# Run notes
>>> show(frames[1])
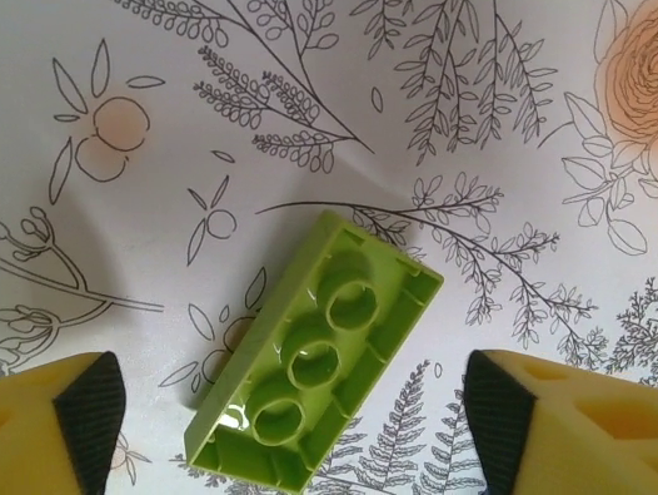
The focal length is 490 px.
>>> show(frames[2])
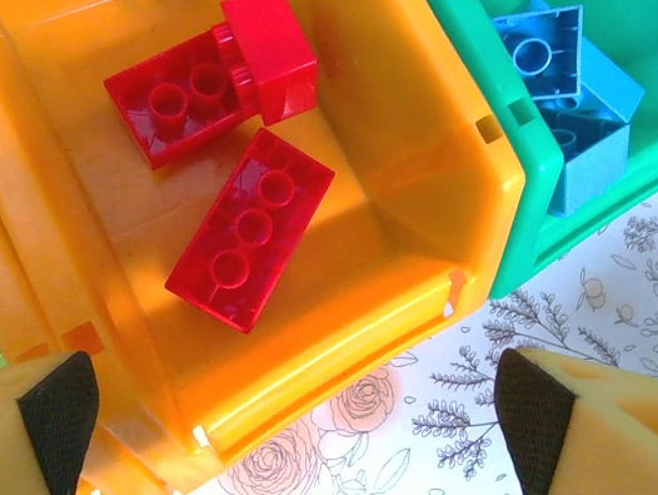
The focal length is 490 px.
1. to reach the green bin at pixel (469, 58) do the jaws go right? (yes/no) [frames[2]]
Yes.
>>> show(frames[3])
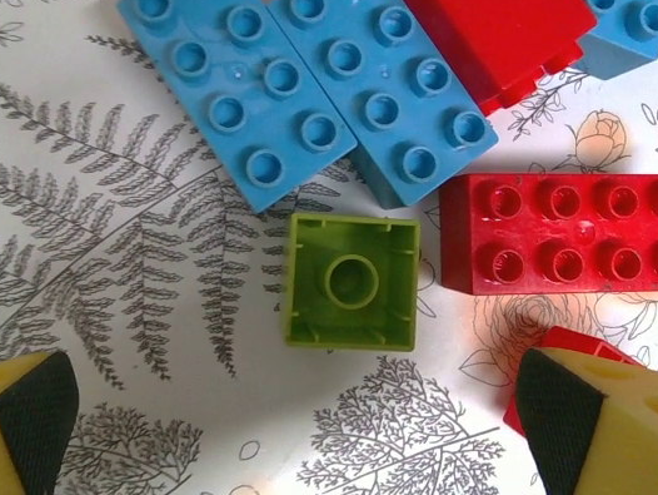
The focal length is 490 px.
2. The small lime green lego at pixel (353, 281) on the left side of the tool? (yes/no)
No.
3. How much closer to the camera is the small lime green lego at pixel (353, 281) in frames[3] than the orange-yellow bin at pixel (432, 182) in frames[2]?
2.5 centimeters.
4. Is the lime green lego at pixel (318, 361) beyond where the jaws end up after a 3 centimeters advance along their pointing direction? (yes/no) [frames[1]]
No.
